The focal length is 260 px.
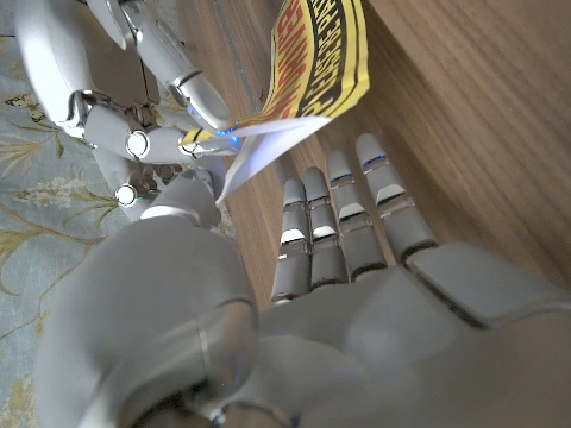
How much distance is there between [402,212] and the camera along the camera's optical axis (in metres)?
0.101

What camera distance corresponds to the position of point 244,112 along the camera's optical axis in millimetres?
452

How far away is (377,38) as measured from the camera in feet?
0.650

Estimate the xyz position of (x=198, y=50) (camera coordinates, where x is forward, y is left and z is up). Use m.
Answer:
(0.655, 0.212, 0.364)

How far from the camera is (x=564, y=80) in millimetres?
116

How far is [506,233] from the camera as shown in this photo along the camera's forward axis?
0.466 feet

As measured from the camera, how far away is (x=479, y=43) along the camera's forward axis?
142 millimetres

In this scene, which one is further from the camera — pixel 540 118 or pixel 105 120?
pixel 105 120

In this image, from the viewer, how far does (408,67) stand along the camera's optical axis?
0.180m

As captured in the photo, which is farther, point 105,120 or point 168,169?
point 168,169

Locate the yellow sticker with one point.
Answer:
(319, 49)

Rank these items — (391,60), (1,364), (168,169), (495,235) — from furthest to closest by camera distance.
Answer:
(1,364) > (168,169) > (391,60) > (495,235)

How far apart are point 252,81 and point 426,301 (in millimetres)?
410

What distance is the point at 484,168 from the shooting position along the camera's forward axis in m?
0.147

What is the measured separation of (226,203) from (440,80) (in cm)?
51.4

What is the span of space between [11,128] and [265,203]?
56.6cm

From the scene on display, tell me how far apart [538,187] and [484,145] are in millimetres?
32

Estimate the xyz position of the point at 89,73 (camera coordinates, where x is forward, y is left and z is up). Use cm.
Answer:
(16.4, 11.9, 7.8)
